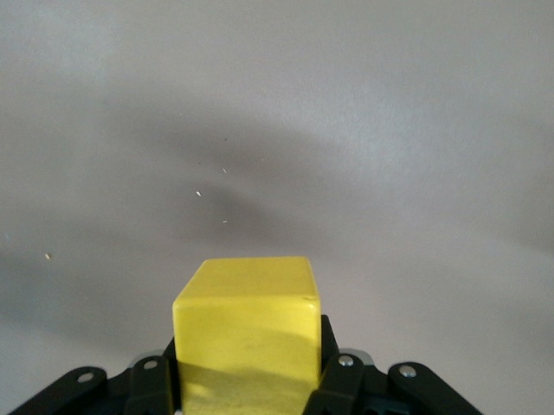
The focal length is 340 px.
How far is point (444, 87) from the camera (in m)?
0.274
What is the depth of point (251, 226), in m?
0.309
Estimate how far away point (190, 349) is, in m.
0.117
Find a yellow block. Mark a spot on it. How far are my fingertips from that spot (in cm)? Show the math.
Where the fingertips would meet: at (257, 330), depth ≈ 16.4 cm
Yellow block: at (247, 313), depth ≈ 11.6 cm
Ahead = object depth − fingertip depth = 11.6 − 16.4 = -4.8 cm
Right of the fingertips ≈ 0.0 cm
Down from the fingertips ≈ -2.3 cm
Straight-line distance = √(ahead² + right² + down²) = √((-4.8)² + 0.0² + (-2.3)²) = 5.3 cm
